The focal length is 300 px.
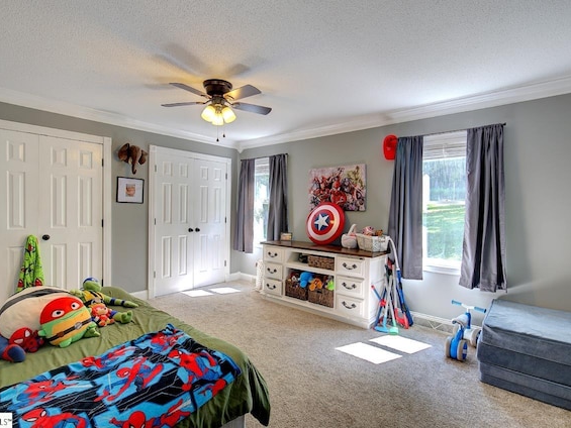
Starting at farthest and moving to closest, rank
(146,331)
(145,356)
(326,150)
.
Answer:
1. (326,150)
2. (146,331)
3. (145,356)

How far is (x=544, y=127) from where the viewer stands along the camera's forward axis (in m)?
2.69

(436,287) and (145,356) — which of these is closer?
(145,356)

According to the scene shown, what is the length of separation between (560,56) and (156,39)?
2924 millimetres

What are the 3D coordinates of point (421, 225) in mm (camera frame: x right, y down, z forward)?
(1558, 134, 3350)

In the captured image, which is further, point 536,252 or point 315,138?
point 315,138

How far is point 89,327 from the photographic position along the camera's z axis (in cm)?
165

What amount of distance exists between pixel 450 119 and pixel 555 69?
93 cm

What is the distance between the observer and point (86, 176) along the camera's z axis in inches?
145

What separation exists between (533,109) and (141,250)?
4.81 m

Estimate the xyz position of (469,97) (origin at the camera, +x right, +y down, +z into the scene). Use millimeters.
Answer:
(1861, -1179, 2964)

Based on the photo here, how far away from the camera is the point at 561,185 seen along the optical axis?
2614 millimetres

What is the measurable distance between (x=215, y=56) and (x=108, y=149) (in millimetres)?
2383

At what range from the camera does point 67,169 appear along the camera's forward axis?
3.54 metres

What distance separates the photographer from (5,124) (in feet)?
10.2

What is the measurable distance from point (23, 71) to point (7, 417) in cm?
286

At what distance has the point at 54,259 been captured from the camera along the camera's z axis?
3450 mm

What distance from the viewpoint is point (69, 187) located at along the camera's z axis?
11.7 ft

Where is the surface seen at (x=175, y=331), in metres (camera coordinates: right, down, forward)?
(-0.61, 0.65, 1.64)

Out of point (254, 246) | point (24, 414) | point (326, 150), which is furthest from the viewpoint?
point (254, 246)

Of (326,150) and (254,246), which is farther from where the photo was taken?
(254,246)

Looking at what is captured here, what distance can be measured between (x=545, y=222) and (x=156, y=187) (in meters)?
4.58

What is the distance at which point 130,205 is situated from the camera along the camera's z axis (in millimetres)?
4074
